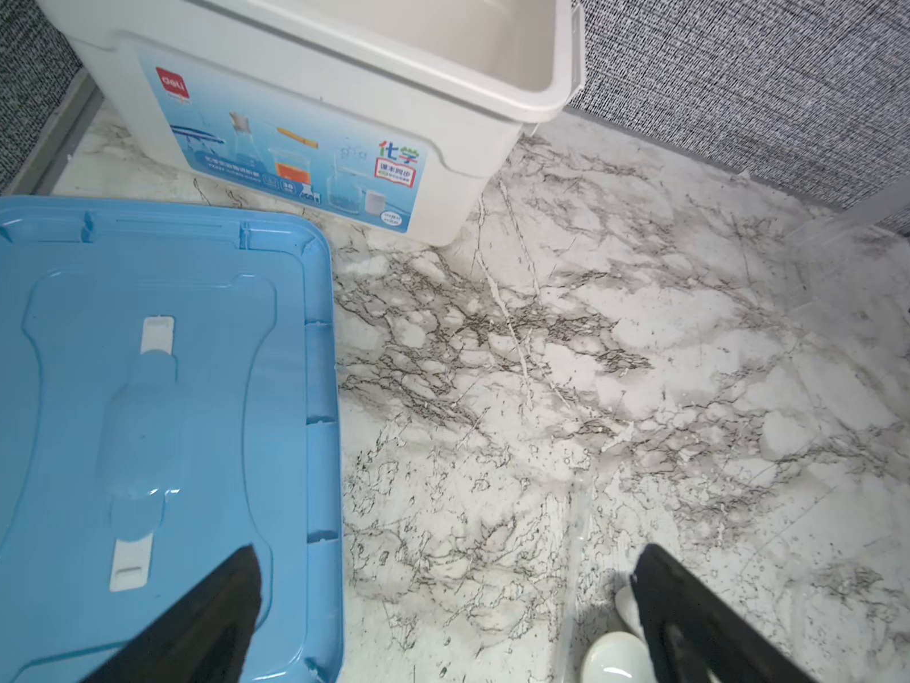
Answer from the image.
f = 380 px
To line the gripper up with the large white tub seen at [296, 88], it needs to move 3.4 in left.
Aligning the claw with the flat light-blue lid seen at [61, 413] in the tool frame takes 9.6 in left and 2.2 in down.
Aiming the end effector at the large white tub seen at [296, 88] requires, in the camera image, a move up.
